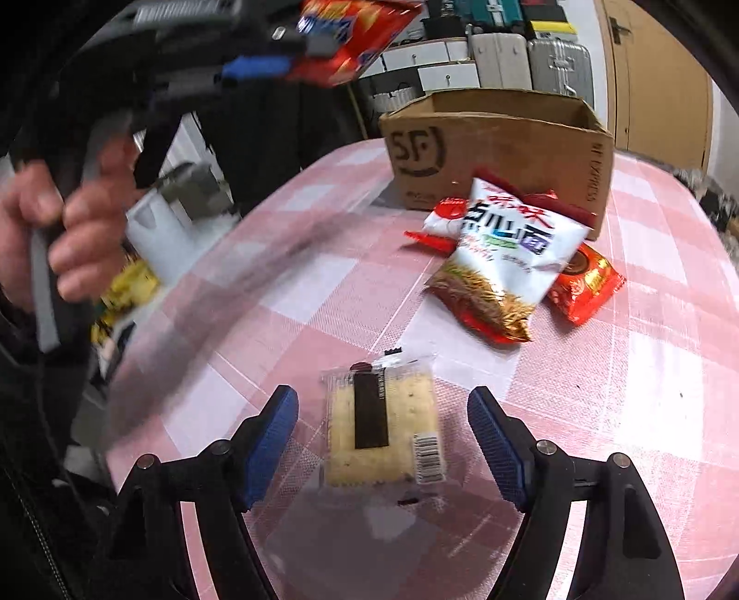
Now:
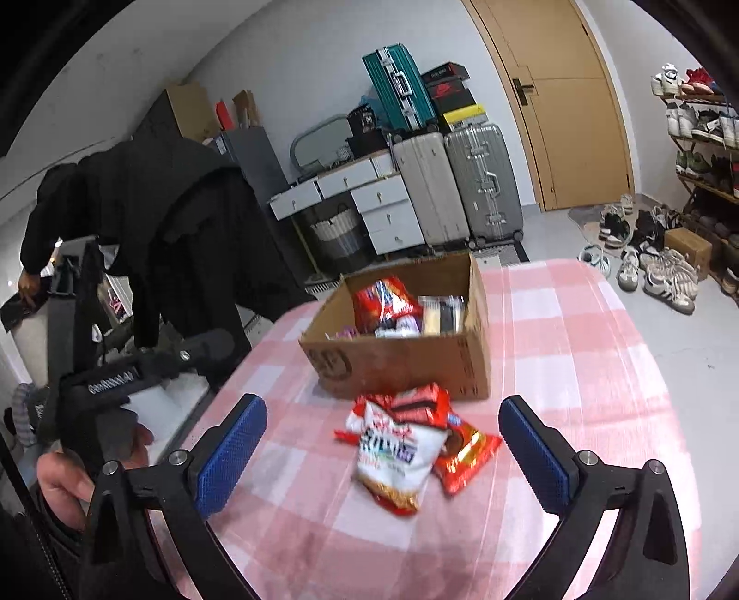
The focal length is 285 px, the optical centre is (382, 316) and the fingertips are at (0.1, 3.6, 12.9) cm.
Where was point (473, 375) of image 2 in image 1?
[595, 199]
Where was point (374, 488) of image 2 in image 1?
[472, 294]
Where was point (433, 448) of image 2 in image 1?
[569, 246]
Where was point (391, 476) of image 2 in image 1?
[507, 273]
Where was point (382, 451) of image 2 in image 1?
[498, 235]
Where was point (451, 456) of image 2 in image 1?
[576, 275]
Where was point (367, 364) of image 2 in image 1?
[468, 155]
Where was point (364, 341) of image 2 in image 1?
[474, 117]
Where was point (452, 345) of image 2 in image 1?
[585, 145]
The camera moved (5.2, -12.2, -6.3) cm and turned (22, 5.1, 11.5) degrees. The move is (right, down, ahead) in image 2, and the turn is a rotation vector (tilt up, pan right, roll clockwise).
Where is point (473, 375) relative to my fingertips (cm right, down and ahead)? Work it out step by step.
In image 1: (595, 199)
Lens distortion: too large to triangulate
Depth by eye ≈ 28.7 cm
Right of the camera ≈ 9.6 cm
Down from the camera ≈ 6.3 cm
From the fingertips = (right, down, depth) - fingertips = (9.6, 6.3, 28.7) - (0.1, 3.6, 12.9) = (9.5, 2.7, 15.8) cm
Would closing now pinch that exact spot? no
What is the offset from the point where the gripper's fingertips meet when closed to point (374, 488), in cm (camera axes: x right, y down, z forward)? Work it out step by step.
In image 1: (472, 294)
Lens distortion: too large to triangulate
Depth by eye ≈ 23.8 cm
Right of the camera ≈ -0.8 cm
Down from the camera ≈ 16.5 cm
From the fingertips = (right, down, depth) - fingertips = (-0.8, 16.5, 23.8) - (0.1, 3.6, 12.9) = (-0.9, 12.9, 10.9) cm
Would closing now pinch that exact spot? no
